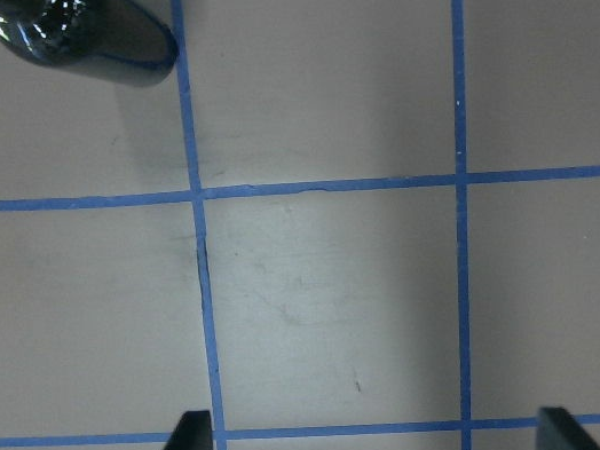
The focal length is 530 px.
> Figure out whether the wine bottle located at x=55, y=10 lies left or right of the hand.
I'm going with left.
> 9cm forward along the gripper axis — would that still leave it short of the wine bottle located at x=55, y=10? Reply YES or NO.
YES
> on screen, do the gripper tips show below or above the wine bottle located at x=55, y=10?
The gripper tips appear below the wine bottle located at x=55, y=10 in the picture.
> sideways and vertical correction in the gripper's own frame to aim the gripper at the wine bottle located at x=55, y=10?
Move the gripper 17.1cm left and 16.9cm up.
